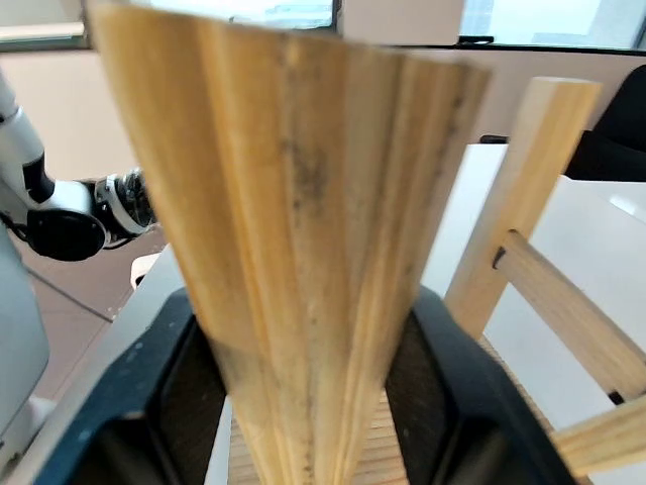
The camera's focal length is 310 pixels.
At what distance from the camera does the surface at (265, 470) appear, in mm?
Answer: About 95 millimetres from the camera.
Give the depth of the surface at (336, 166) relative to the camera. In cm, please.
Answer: Looks like 4.7 centimetres.
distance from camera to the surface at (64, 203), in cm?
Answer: Somewhere near 31.1 centimetres.
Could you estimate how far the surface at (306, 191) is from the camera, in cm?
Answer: It's about 4.9 centimetres away.
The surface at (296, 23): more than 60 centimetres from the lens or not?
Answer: yes
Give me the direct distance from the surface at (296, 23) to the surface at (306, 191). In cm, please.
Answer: It comes to 163.1 centimetres.
